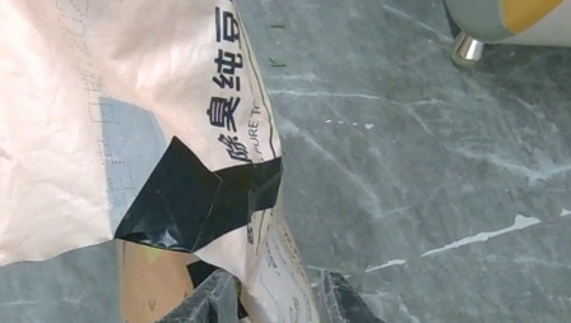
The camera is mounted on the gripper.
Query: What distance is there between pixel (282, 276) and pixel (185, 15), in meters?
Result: about 0.081 m
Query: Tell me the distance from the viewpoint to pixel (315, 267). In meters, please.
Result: about 0.372 m
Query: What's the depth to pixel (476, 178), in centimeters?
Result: about 41.2 cm
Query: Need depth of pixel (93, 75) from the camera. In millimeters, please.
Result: about 134 mm
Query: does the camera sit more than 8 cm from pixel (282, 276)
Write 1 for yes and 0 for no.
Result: 1
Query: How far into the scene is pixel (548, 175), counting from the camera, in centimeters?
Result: about 42.2 cm
